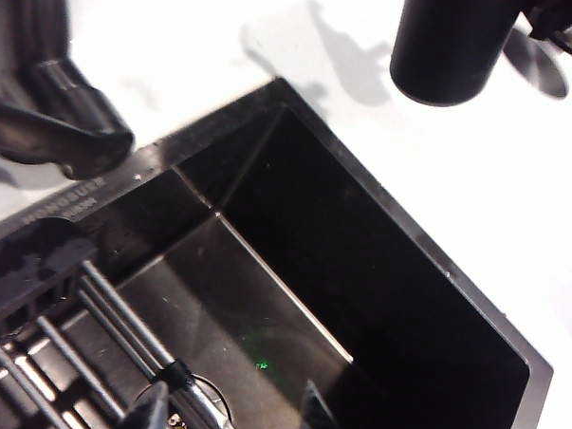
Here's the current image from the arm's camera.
Looking down the gripper's axis, the fingertips are behind the faucet near (x=33, y=82) by 17cm.
The lateral move that lines the hand up with the faucet near (x=33, y=82) is 12cm to the left.
In the gripper's frame, the faucet near (x=33, y=82) sits relative to its pointing line, up or down, at 4cm up.
